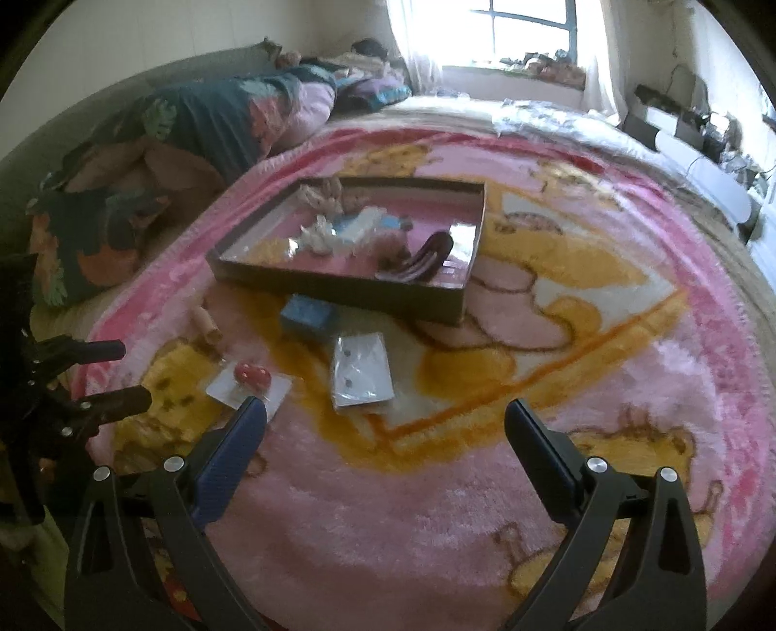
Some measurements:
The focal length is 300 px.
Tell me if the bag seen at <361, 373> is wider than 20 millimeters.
yep
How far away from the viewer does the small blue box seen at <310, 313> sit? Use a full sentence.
The small blue box seen at <310, 313> sits 237 millimeters from the camera.
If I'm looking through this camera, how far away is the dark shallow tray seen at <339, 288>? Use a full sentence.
The distance from the camera to the dark shallow tray seen at <339, 288> is 257 millimeters.
